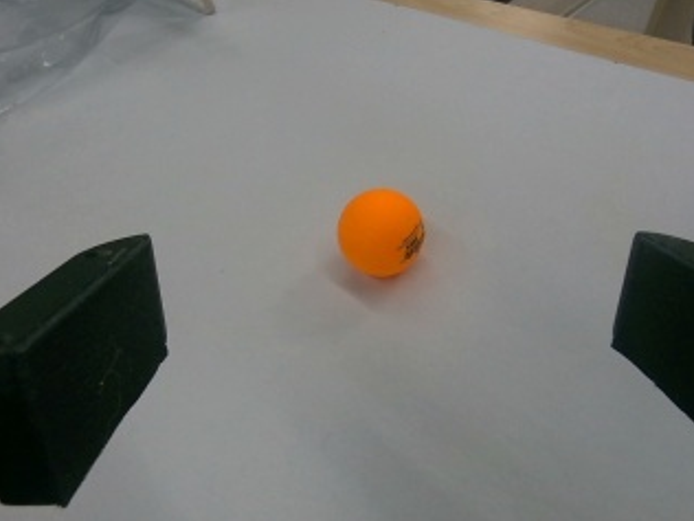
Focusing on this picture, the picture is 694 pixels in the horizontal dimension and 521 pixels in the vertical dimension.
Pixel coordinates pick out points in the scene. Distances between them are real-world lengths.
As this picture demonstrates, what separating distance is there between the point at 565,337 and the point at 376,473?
0.097 meters

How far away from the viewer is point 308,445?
179 millimetres

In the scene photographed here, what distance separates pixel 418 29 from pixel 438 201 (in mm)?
217

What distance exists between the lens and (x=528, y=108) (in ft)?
1.026

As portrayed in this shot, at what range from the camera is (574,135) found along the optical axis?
289mm

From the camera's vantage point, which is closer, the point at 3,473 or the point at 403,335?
the point at 3,473

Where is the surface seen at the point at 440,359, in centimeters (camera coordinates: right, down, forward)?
(3.9, 4.1, 19.8)

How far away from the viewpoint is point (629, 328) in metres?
0.086

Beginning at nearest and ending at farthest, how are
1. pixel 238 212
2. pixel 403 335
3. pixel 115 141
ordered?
pixel 403 335 → pixel 238 212 → pixel 115 141

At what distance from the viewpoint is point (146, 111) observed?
1.154ft

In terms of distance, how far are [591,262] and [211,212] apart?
20.0cm

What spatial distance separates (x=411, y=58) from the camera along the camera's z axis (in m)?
0.371

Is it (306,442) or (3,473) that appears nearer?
(3,473)

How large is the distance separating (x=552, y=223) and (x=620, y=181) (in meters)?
0.052

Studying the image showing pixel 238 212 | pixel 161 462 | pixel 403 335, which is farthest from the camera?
pixel 238 212

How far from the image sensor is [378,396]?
7.44 inches

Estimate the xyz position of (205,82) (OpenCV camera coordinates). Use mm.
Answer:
(-110, -139, 373)

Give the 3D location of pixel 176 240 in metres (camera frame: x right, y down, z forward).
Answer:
(-0.091, -0.011, 0.258)

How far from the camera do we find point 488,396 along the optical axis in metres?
0.185

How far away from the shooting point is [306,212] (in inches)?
10.41

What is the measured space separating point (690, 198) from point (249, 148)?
9.98 inches

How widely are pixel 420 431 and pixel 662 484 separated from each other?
8.2cm

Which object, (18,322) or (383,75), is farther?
(383,75)
